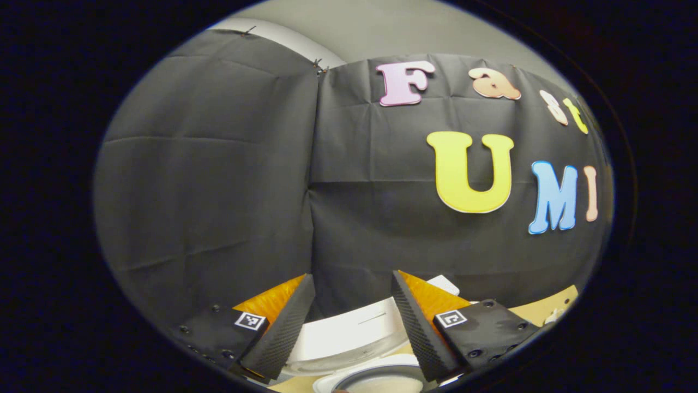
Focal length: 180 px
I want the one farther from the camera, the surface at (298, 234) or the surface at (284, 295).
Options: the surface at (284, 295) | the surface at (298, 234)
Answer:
the surface at (298, 234)
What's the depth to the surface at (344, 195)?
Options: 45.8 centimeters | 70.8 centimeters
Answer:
70.8 centimeters
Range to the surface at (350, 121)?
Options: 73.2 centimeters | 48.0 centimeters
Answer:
73.2 centimeters
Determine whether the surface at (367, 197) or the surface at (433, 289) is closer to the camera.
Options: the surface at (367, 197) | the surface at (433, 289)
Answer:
the surface at (433, 289)
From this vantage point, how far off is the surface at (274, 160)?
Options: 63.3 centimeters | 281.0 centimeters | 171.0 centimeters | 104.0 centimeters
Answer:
63.3 centimeters
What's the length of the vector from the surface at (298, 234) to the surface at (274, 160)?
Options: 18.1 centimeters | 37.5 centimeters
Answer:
37.5 centimeters
